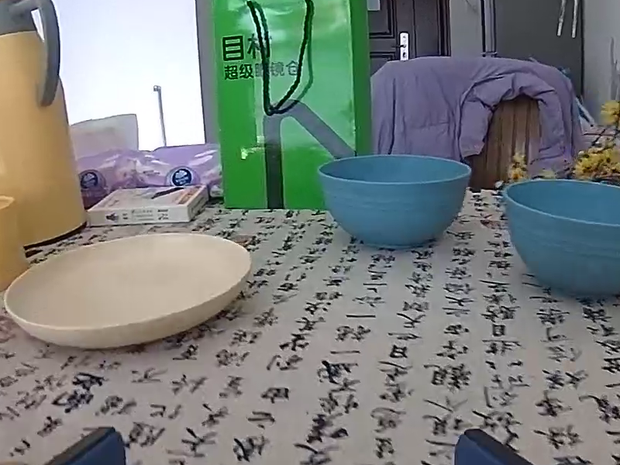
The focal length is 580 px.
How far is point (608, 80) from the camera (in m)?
2.121
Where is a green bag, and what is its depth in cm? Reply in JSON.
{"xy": [292, 46], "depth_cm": 60.0}
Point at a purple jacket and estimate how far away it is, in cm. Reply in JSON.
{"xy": [435, 105], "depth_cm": 119.2}
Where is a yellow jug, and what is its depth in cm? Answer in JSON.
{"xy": [12, 126], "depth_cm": 55.6}
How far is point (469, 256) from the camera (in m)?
0.498
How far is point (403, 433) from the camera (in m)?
0.276
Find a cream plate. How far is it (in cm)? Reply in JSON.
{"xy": [129, 291], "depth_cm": 47.0}
